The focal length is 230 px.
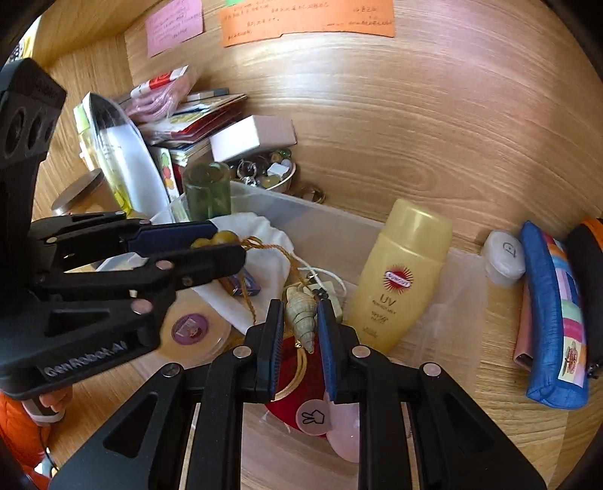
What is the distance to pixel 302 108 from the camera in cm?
23.5

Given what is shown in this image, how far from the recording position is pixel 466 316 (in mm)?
151

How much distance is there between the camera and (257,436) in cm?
12.4

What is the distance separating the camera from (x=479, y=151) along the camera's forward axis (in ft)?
0.55

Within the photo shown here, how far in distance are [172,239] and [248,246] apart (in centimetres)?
5.4

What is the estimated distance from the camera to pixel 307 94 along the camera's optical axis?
0.721ft

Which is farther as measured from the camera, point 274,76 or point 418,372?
point 274,76

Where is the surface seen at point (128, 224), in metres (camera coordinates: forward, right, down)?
(0.111, -0.101, -0.016)

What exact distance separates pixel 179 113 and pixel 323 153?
0.18 m

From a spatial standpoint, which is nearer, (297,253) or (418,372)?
(418,372)

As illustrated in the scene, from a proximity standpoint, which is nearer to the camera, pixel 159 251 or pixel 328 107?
pixel 159 251

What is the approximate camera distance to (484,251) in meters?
0.21

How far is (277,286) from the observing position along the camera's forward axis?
17.4 cm

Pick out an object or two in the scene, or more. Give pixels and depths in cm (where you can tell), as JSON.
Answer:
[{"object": "yellow UV sunscreen bottle", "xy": [400, 281], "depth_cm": 12.6}, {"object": "blue patchwork pencil case", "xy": [554, 313]}, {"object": "beige spiral seashell", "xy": [302, 311], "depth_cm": 11.9}]

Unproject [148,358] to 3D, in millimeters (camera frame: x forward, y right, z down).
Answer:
(163, -135, 98)

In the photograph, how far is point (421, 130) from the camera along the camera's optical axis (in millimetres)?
191

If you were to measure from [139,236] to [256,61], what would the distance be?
244 mm

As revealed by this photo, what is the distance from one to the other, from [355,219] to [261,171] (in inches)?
5.36
